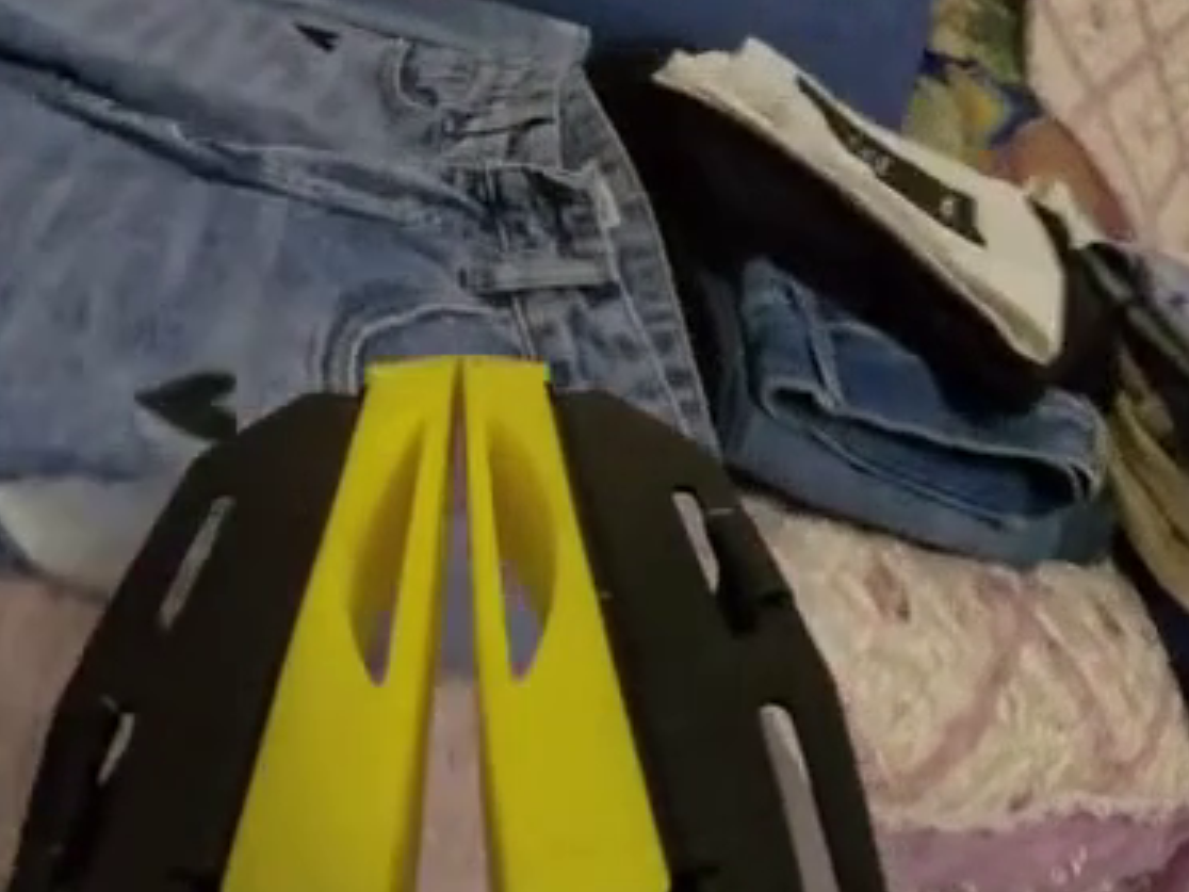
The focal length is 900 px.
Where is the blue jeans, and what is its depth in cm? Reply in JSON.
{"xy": [829, 414], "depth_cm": 54.7}
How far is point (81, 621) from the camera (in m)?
0.336
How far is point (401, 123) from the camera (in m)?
0.763
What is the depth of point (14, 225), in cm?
44.7
